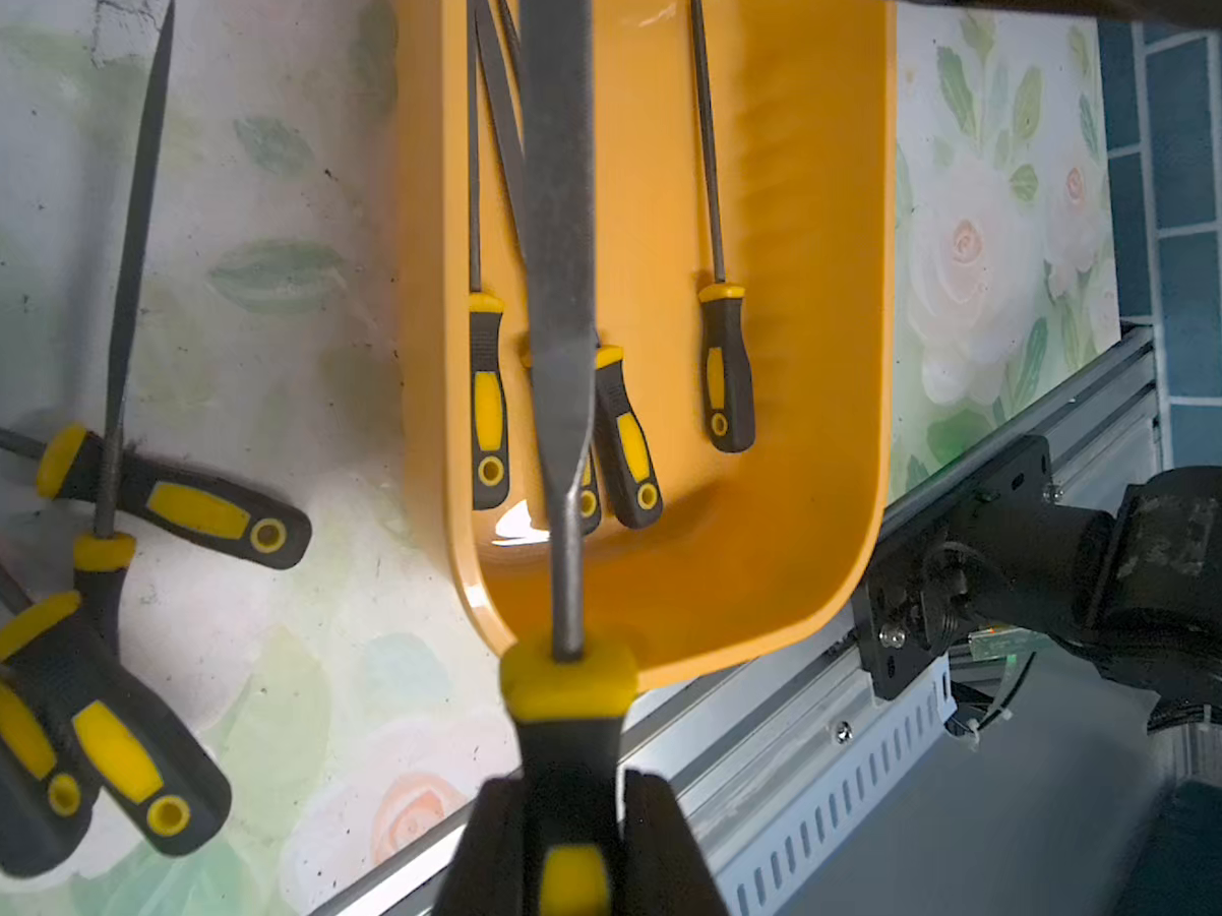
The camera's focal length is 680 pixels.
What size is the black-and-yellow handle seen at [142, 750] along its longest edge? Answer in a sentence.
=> At full length, the black-and-yellow handle seen at [142, 750] measures close to 6.0 cm.
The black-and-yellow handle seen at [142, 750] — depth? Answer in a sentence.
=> The black-and-yellow handle seen at [142, 750] has a depth from the camera of 14.4 cm.
